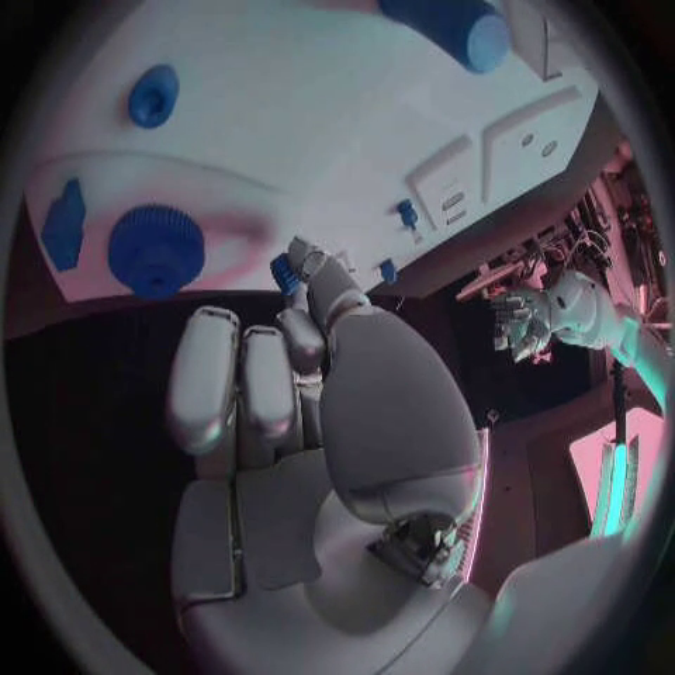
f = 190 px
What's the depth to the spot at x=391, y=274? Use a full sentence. In this image, the depth of the spot at x=391, y=274 is roughly 9.1 inches.
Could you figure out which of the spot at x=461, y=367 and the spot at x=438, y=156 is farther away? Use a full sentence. Between the spot at x=461, y=367 and the spot at x=438, y=156, the more distant from the lens is the spot at x=461, y=367.
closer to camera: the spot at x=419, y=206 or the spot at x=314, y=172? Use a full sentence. When the spot at x=419, y=206 and the spot at x=314, y=172 are compared by distance to the camera, the closer is the spot at x=314, y=172.
